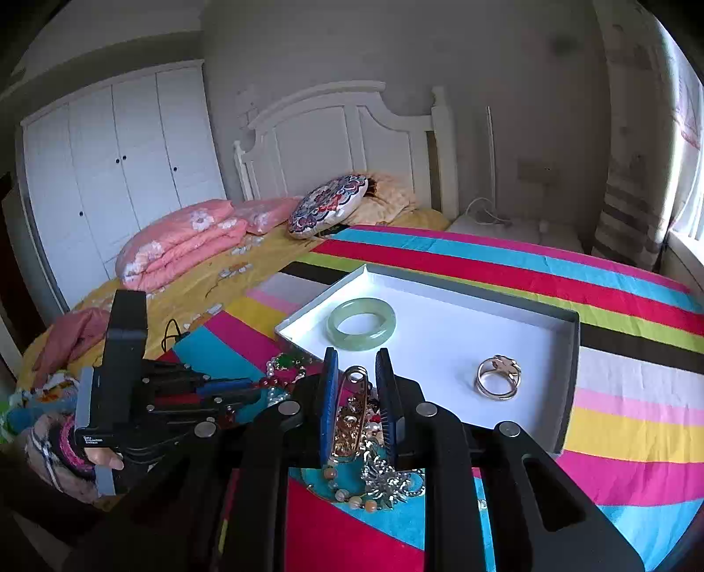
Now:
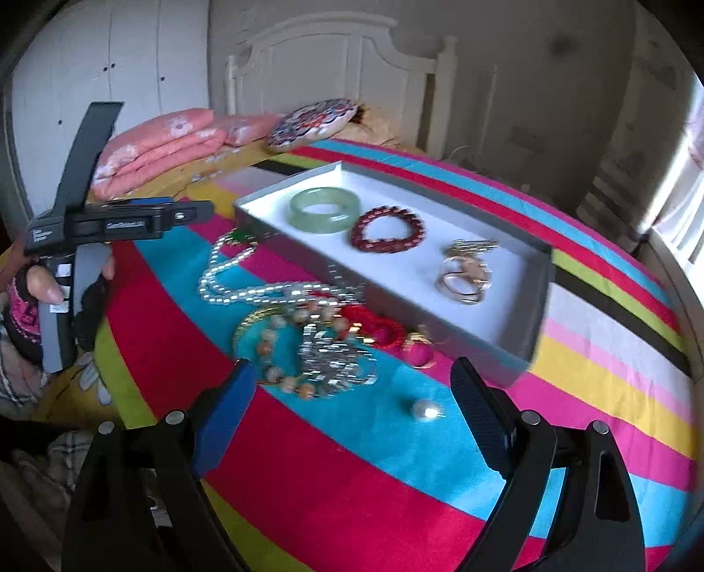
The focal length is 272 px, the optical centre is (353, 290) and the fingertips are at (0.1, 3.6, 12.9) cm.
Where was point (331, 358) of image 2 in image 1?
[388, 478]
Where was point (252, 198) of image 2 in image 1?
[291, 321]
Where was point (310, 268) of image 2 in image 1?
[359, 391]
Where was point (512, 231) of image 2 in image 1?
[539, 307]
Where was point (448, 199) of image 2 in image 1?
[474, 287]
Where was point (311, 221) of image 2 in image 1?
[352, 342]
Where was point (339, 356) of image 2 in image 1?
[395, 475]
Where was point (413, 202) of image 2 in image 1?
[442, 296]
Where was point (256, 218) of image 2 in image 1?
[299, 347]
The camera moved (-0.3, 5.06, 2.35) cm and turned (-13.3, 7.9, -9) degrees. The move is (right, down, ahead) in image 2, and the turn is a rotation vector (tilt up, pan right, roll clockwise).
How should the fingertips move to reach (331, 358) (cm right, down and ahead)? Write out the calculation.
Match in image 1: (388, 478)
Lens distortion: too large to triangulate
Estimated depth ~ 15.4 cm
Right of the camera = (x - centre x) * depth / focal length = (331 - 353) * 15.4 / 272 = -1.2 cm
Down from the camera = (y - centre y) * depth / focal length = (358 - 290) * 15.4 / 272 = 3.9 cm
From the fingertips = (right, down, depth) - fingertips = (-1.2, 3.9, 15.4) - (0.1, 3.6, 12.9) = (-1.3, 0.3, 2.5) cm
Between the fingers? no
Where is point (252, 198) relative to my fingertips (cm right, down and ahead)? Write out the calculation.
Match in image 1: (291, 321)
Lens distortion: too large to triangulate
Estimated depth ~ 26.4 cm
Right of the camera ~ -10.8 cm
Down from the camera ~ -9.8 cm
From the fingertips = (right, down, depth) - fingertips = (-10.8, -9.8, 26.4) - (0.1, 3.6, 12.9) = (-10.9, -13.4, 13.5) cm
Between the fingers? no
